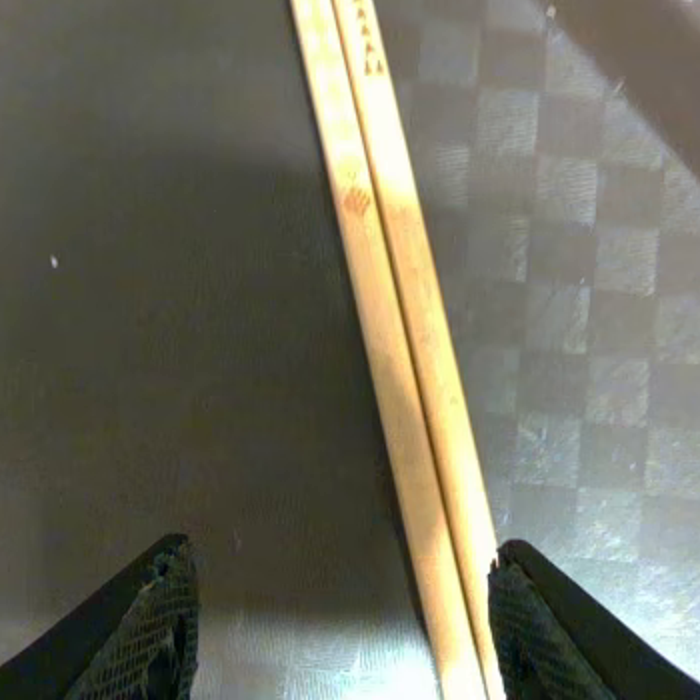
**Question:** How much lateral travel brings the tool tip in line with the chopsticks at pixel (x=389, y=341)?
**Answer:** 0.9 centimetres right.

**Question:** how far do I still have to push forward to be even with the chopsticks at pixel (x=389, y=341)
**Answer:** 3.9 centimetres.

**Question:** What distance is the tray at pixel (x=1, y=281) from the robot's fingertips?
**Answer:** 8.6 centimetres.

